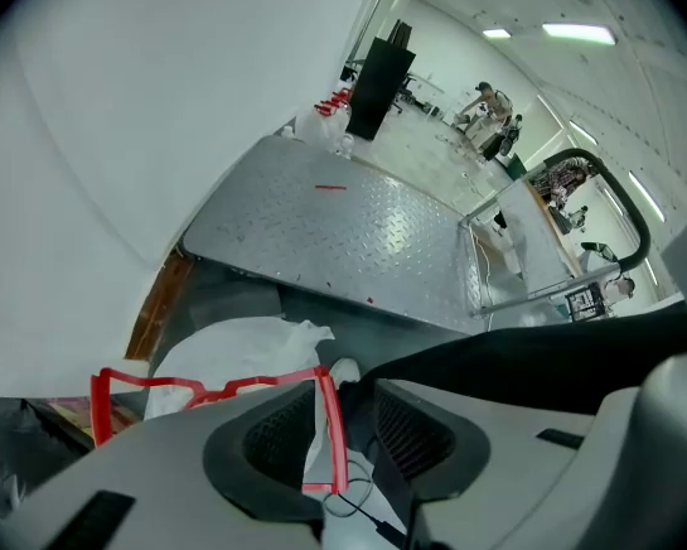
Question: Range to the jug @ 322,126 (m)?
Answer: Maybe 1.045 m.

Question: What depth does the camera see the diamond-plate deck @ 347,226 at (m)?
Answer: Maybe 0.633 m.

Question: How far off is the point at 393,198 from whoever took this picture (m)?
Answer: 0.779 m, roughly.

Question: Give me the range from the camera to the point at 494,211. (in m)
Answer: Its depth is about 2.242 m.

Question: Report the depth value at the point at 259,157. (in m)
Answer: Close to 0.651 m.

Question: Please tell me the depth of the point at 364,273 as seen from the camera. (in m)
Answer: Close to 0.584 m.

Question: Range to the point at 282,295 (m)?
Answer: I'd estimate 0.622 m.

Question: What depth does the camera see the point at 361,235 at (m)?
Answer: It's 0.637 m away.

